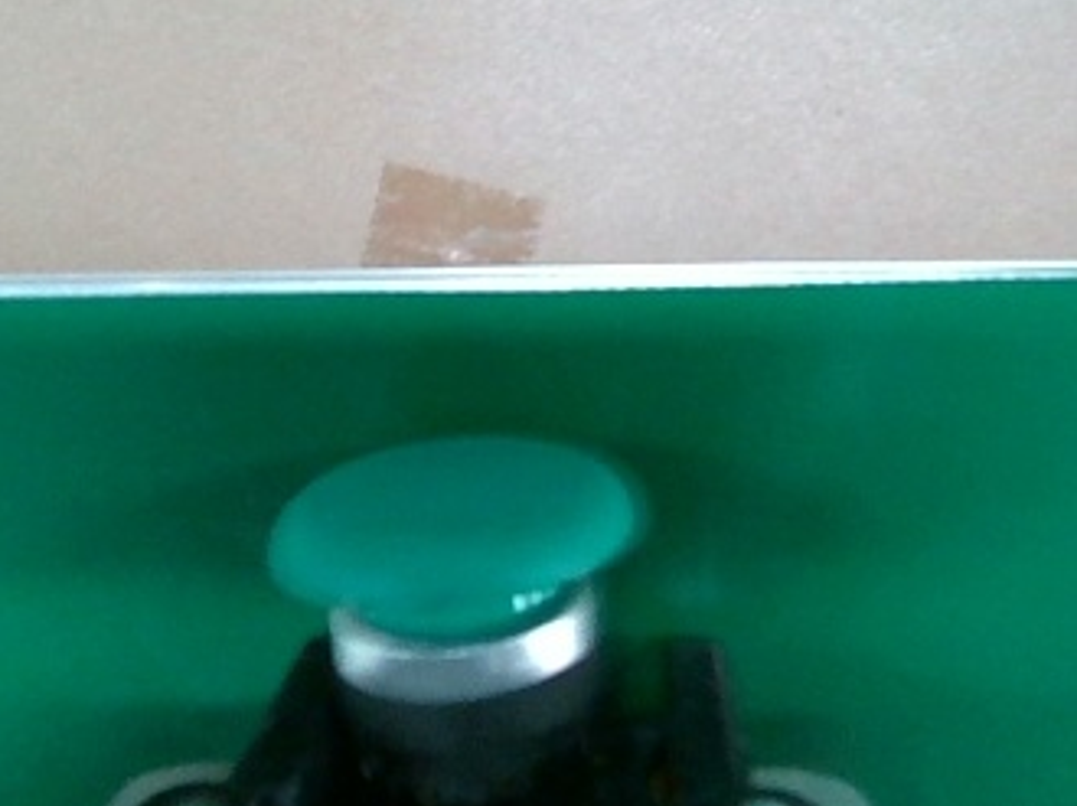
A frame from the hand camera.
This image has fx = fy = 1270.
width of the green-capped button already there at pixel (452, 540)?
1.5 inches
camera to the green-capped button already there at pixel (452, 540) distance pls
5.3 inches
